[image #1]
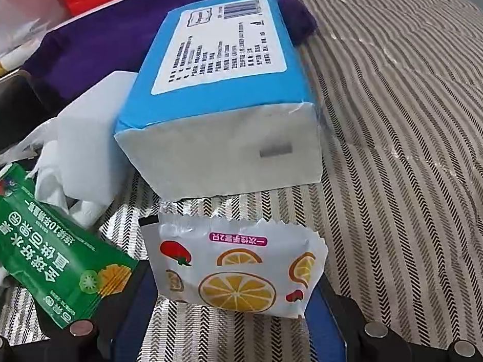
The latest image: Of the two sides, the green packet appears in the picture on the left.
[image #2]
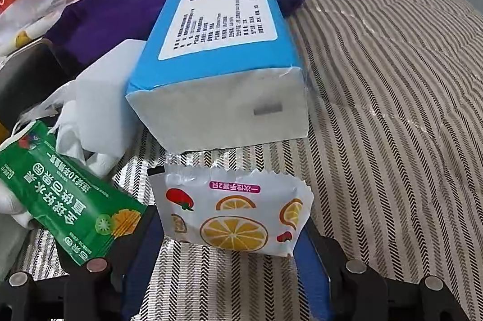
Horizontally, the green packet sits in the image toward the left.
